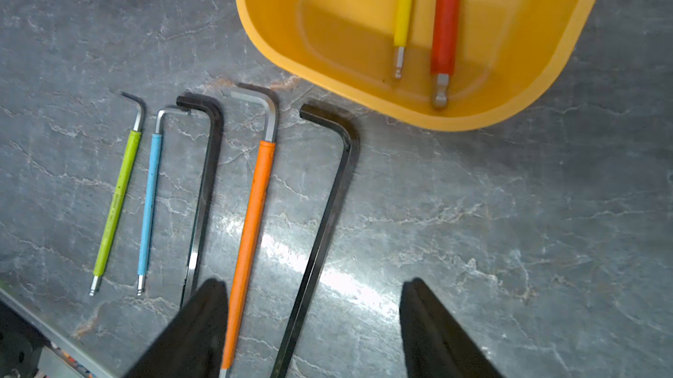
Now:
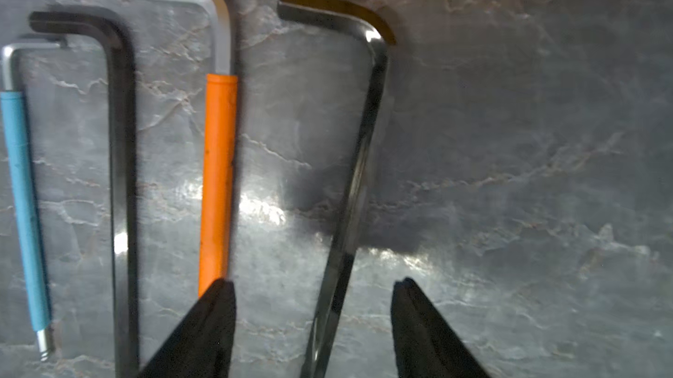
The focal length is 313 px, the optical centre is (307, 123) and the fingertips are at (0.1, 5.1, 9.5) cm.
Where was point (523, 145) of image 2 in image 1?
[425, 203]
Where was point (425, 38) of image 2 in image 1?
[375, 136]
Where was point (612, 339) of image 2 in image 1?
[477, 335]
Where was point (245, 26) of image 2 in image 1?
[283, 117]
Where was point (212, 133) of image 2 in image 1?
[258, 173]
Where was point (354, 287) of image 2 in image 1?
[325, 276]
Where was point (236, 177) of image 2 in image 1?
[267, 198]
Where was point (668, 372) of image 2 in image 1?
[512, 364]
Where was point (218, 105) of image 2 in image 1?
[263, 158]
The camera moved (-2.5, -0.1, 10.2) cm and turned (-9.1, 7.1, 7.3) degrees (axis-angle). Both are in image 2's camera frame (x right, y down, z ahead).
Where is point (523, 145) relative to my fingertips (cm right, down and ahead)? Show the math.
In image 1: (425, 203)
Lens distortion: small
Without the rotation = (425, 203) rotated by (9.1, -7.1, -7.3) degrees = (386, 138)
Disparity in x = 386 - 523 = -137 px
Pixels from centre = 386 - 307 = 79 px
Depth = (focal length * move right - pixels from centre * move ahead) / disparity = (313 * (-2.5) - 79 * 10.2) / (-137) = (-782.5 - 805.8) / (-137) = -1588.3 / (-137) = 11.6 cm
Right of the camera = (x - centre x) * depth / focal length = (523 - 307) * 11.6 / 313 = 8.0 cm
Down from the camera = (y - centre y) * depth / focal length = (145 - 123) * 11.6 / 313 = 0.8 cm
From the fingertips = (right, down, depth) - fingertips = (8.0, 0.8, 11.6) - (0.1, 5.1, 9.5) = (7.9, -4.3, 2.1) cm
Between the fingers? no
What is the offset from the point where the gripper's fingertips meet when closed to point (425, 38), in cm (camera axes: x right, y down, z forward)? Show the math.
In image 1: (375, 136)
Lens distortion: small
Without the rotation = (375, 136) rotated by (9.1, -7.1, -7.3) degrees = (334, 80)
Disparity in x = 334 - 425 = -91 px
Pixels from centre = 334 - 307 = 27 px
Depth = (focal length * move right - pixels from centre * move ahead) / disparity = (313 * (-2.5) - 27 * 10.2) / (-91) = (-782.5 - 275.4) / (-91) = -1057.9 / (-91) = 11.6 cm
Right of the camera: about 4.4 cm
Down from the camera: about -3.0 cm
From the fingertips = (right, down, depth) - fingertips = (4.4, -3.0, 11.6) - (0.1, 5.1, 9.5) = (4.3, -8.1, 2.1) cm
Between the fingers? no
